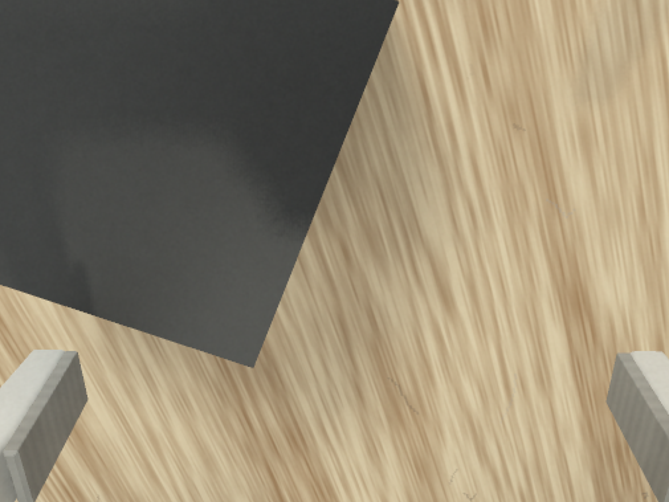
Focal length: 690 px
[INFO] depth of the block located at 134,129: 3.7 inches
[INFO] depth of the spot at 64,464: 7.6 inches
[INFO] depth of the spot at 603,370: 7.0 inches
[INFO] depth of the spot at 444,270: 6.5 inches
[INFO] depth of the spot at 419,460: 7.5 inches
